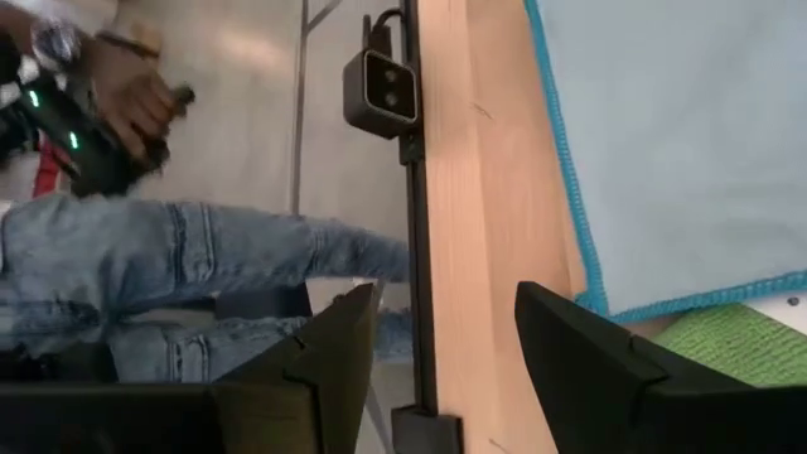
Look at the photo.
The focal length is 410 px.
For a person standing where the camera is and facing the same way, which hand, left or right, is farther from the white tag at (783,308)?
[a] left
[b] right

[a]

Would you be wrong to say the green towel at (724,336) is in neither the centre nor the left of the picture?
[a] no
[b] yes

[a]

